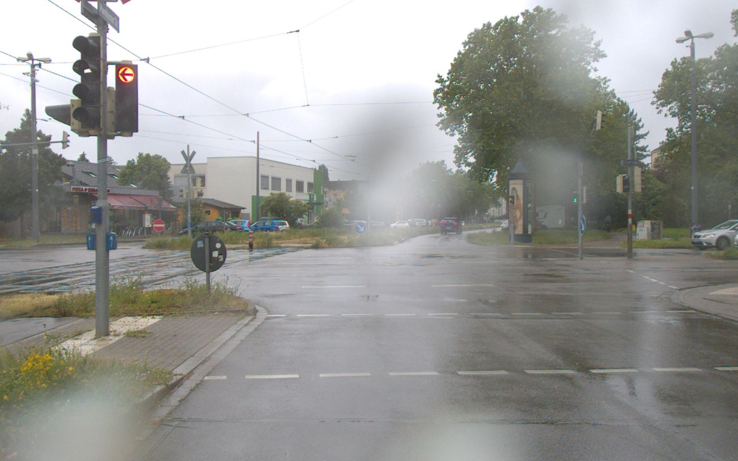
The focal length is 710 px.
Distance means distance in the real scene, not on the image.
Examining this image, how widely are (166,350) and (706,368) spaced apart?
5.78 metres

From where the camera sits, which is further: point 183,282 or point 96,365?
point 183,282

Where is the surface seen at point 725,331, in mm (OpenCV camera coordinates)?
(4887, 1320, 9752)

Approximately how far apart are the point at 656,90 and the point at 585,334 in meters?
36.1

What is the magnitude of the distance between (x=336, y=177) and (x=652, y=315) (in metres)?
26.0

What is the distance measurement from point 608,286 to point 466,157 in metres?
42.4

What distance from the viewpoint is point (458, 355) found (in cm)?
783

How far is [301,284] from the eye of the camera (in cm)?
1561

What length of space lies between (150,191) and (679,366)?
63.9 m

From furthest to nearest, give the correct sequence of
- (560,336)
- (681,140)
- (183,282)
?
(681,140) → (183,282) → (560,336)

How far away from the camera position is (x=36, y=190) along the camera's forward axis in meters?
41.7

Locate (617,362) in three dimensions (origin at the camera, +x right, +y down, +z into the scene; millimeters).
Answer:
(2651, 1347, 7593)

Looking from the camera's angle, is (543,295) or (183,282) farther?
(543,295)

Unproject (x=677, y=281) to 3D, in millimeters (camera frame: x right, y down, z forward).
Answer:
(7354, 1158, 16974)

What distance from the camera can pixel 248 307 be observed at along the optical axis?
10.9 m

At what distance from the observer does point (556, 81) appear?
47690 mm

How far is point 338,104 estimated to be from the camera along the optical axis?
3564 centimetres

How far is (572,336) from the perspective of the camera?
9064mm

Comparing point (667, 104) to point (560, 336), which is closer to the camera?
point (560, 336)

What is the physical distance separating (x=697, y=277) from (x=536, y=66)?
38.5m

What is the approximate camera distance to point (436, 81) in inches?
2173

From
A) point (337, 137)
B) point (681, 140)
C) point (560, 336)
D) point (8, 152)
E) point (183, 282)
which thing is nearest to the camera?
point (560, 336)

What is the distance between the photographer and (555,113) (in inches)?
1955
